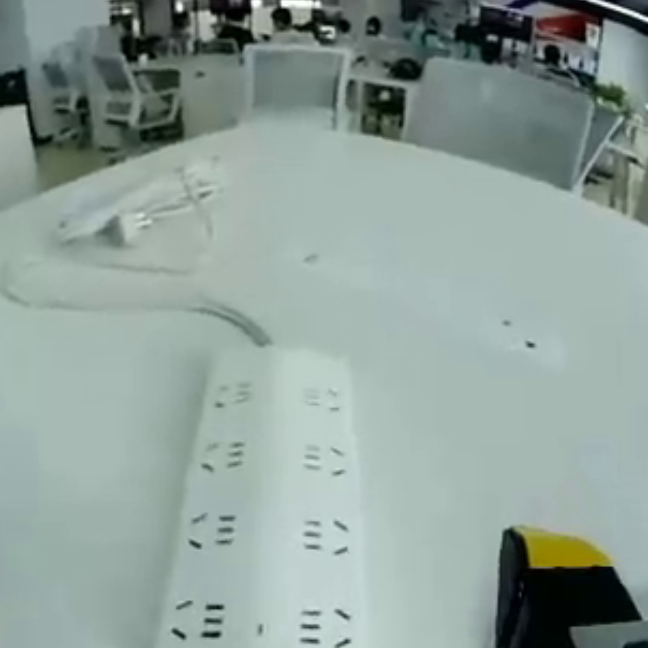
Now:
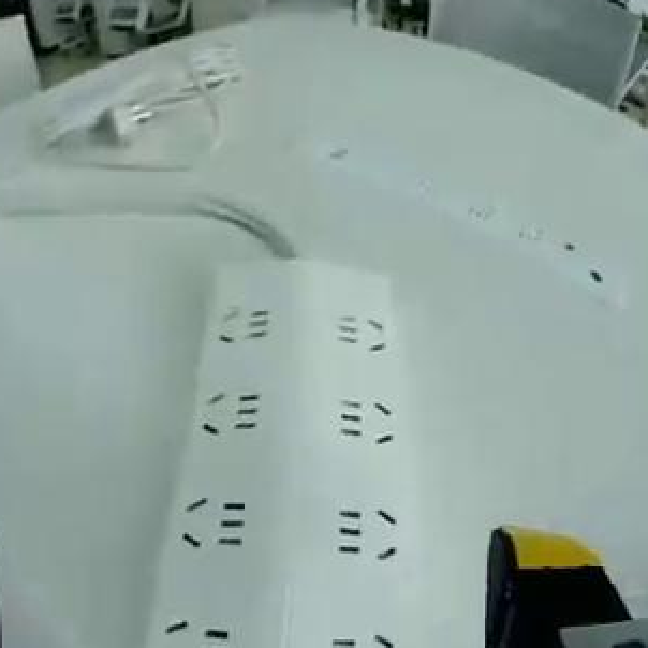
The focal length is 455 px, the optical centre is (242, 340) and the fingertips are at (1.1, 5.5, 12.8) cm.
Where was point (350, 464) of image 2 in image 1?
[312, 489]
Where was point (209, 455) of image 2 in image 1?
[207, 485]
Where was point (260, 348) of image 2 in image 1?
[245, 410]
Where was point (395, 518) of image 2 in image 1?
[347, 526]
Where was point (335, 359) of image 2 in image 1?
[302, 417]
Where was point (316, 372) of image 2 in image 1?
[287, 426]
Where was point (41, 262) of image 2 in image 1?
[63, 346]
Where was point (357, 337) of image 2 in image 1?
[319, 402]
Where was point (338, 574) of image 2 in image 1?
[304, 564]
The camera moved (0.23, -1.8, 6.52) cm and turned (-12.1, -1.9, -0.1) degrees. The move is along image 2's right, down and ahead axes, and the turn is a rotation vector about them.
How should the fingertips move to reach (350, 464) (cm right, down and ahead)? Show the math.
Same point in image 1: (312, 489)
Lens distortion: small
With the camera's turn undone = (312, 489) rotated by (12.1, 1.9, 0.1) degrees = (324, 389)
Parallax in y = 389 - 464 = -75 px
Pixels from centre = 389 - 340 = 49 px
Depth = (focal length * move down - pixels from centre * move ahead) / parallax = (455 * (-1.8) - 49 * 6.52) / (-75) = (-819 - 319.48) / (-75) = -1138.48 / (-75) = 15.2 cm
Right of the camera: about 3.8 cm
Down from the camera: about 4.3 cm
From the fingertips = (right, down, depth) - fingertips = (3.8, 4.3, 15.2) - (1.1, 5.5, 12.8) = (2.7, -1.2, 2.4) cm
Would closing now pinch that exact spot? no
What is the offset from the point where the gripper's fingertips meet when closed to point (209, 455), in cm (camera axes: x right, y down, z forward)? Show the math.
Same point in image 1: (207, 485)
Lens distortion: small
With the camera's turn undone = (207, 485) rotated by (12.1, 1.9, 0.1) degrees = (223, 384)
Parallax in y = 384 - 455 = -71 px
Pixels from centre = 384 - 340 = 44 px
Depth = (focal length * move down - pixels from centre * move ahead) / parallax = (455 * (-1.8) - 44 * 6.52) / (-71) = (-819 - 286.88) / (-71) = -1105.88 / (-71) = 15.6 cm
Right of the camera = (x - centre x) * depth / focal length = (209 - 242) * 15.6 / 455 = -1.1 cm
Down from the camera = (y - centre y) * depth / focal length = (455 - 340) * 15.6 / 455 = 3.9 cm
From the fingertips = (right, down, depth) - fingertips = (-1.1, 3.9, 15.6) - (1.1, 5.5, 12.8) = (-2.2, -1.6, 2.8) cm
Would closing now pinch that exact spot? no
